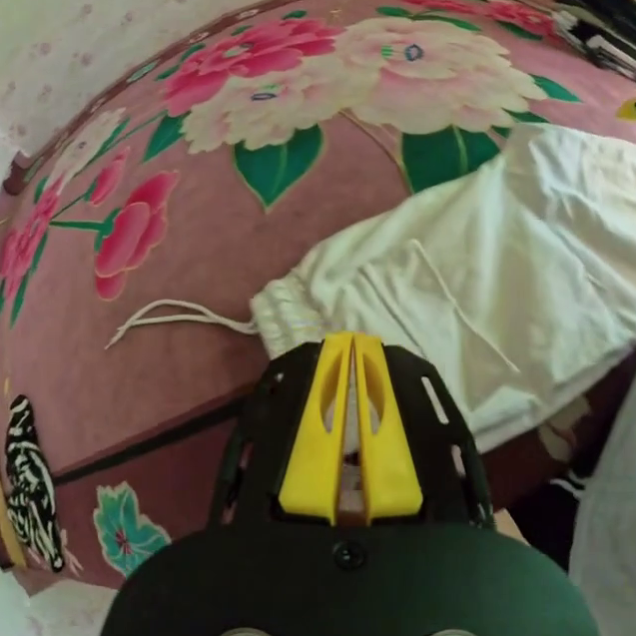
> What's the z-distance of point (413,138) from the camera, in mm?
311 mm
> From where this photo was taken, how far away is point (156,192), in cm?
41.3 cm
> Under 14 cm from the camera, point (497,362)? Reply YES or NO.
NO
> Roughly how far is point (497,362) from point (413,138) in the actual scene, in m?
0.296 m
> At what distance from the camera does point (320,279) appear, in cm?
23.4 cm
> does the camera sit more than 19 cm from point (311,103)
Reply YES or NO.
YES
